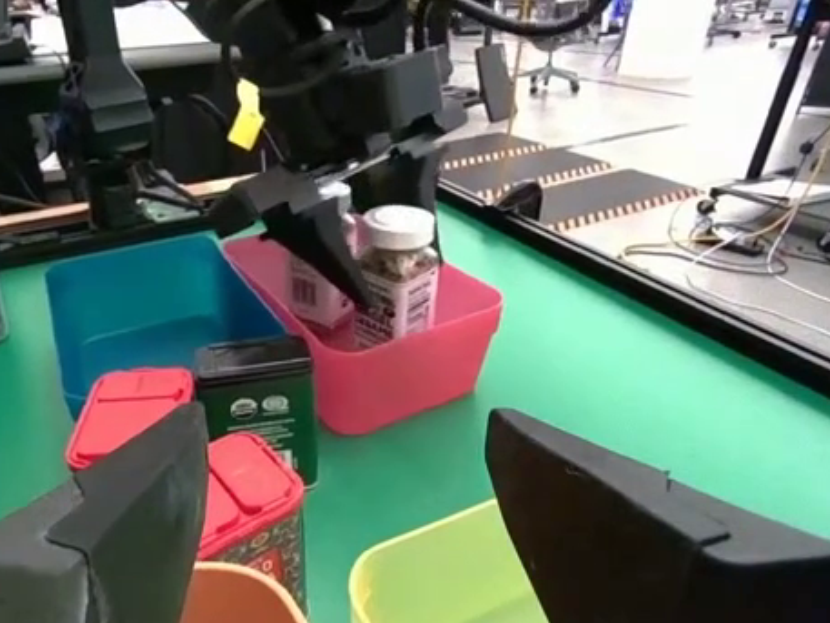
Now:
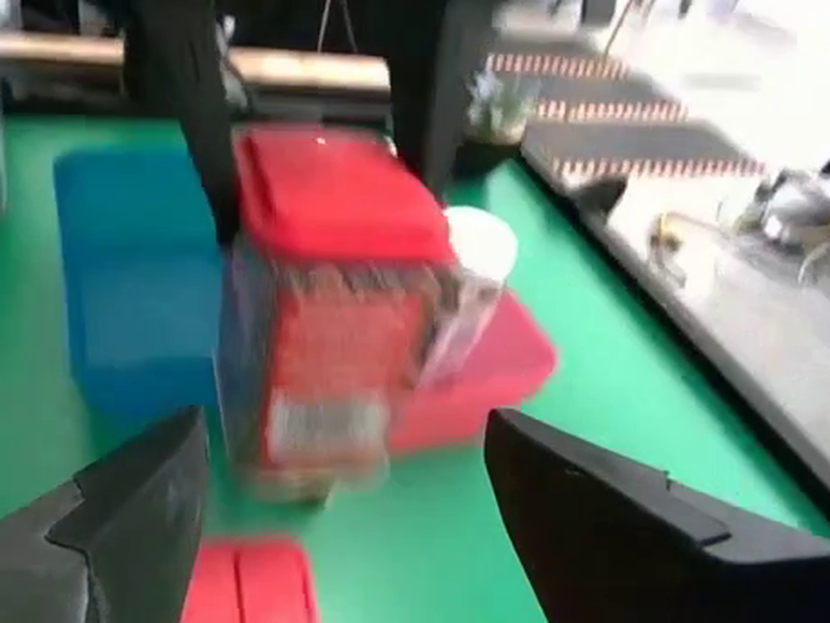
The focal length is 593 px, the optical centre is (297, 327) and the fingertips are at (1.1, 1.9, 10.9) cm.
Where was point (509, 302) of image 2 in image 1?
[449, 270]
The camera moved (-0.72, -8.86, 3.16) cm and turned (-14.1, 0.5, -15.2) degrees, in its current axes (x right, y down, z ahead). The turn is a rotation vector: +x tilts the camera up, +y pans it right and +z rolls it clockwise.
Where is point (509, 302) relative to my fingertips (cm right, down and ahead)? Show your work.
In image 1: (449, 270)
Lens distortion: small
Without the rotation = (449, 270) rotated by (14.1, -0.5, 15.2) degrees = (480, 163)
Shift in y = 163 - 302 = -139 px
Pixels from centre = 163 - 327 = -164 px
Depth = (focal length · move down - pixels from centre · move ahead) / shift = (593 · (-8.86) - (-164) · 3.16) / (-139) = (-5253.98 - (-518.24)) / (-139) = -4735.74 / (-139) = 34.1 cm
Right of the camera = (x - centre x) · depth / focal length = (509 - 297) · 34.1 / 593 = 12.2 cm
Down from the camera = (y - centre y) · depth / focal length = (302 - 327) · 34.1 / 593 = -1.4 cm
Offset = (right, down, depth) - fingertips = (12.2, -1.4, 34.1) - (1.1, 1.9, 10.9) = (11.1, -3.3, 23.2) cm
Between the fingers? no
